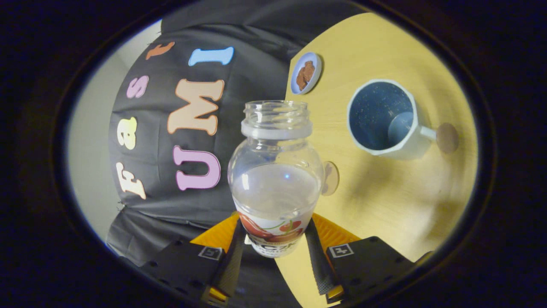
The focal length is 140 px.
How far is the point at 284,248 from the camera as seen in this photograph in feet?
0.366

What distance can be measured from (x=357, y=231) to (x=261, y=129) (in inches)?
10.40

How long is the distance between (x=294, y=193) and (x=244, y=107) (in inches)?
27.79

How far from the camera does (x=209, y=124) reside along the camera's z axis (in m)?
0.648

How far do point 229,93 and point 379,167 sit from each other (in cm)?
73.8

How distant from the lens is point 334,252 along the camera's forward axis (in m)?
0.061

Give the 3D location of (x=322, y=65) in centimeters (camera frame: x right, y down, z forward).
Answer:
(15.5, -37.0, 35.5)

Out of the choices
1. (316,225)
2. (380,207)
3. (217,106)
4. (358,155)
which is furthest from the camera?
(217,106)

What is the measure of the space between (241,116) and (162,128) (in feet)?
1.564

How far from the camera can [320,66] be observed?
341mm

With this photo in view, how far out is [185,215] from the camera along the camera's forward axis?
73.8cm

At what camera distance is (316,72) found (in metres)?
0.345

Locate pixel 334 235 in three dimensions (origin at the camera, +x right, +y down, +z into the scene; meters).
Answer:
(0.046, 0.069, 0.089)

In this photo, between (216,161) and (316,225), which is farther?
(216,161)

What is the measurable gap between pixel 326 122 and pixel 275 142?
314mm

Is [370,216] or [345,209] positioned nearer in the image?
[370,216]

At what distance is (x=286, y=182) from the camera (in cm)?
7.8

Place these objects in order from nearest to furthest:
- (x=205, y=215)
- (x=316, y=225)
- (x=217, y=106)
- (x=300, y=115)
(x=300, y=115)
(x=316, y=225)
(x=217, y=106)
(x=205, y=215)

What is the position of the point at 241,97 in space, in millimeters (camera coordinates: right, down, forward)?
(-189, -373, 654)

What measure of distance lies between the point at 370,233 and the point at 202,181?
811 mm

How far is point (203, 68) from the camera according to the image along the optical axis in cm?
54.0

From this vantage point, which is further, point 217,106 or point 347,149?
point 217,106

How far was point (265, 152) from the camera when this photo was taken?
0.078 m
